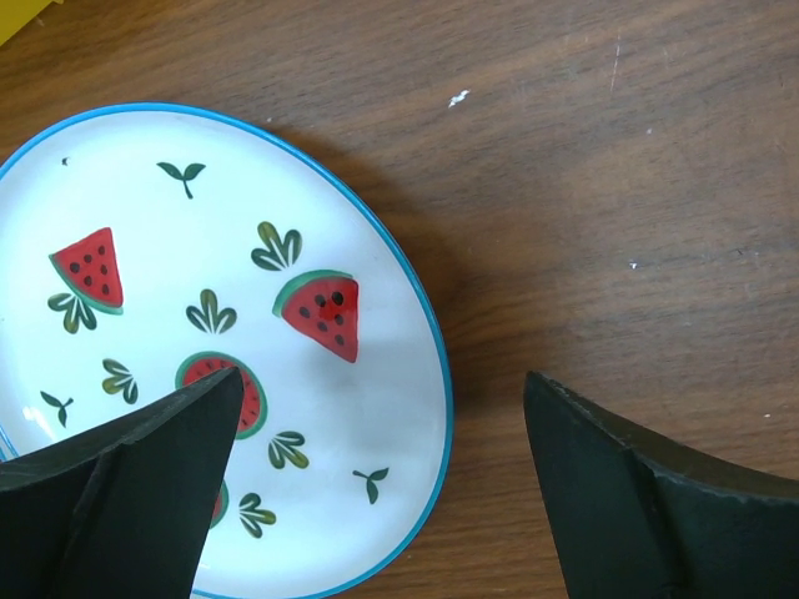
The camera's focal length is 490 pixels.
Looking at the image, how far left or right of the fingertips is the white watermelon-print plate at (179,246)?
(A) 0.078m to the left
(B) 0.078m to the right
A
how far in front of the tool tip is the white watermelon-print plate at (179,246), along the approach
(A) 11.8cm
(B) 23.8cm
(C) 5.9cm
C
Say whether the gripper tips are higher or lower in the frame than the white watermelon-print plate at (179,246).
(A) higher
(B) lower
B
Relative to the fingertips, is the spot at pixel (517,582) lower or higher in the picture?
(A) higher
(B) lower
B
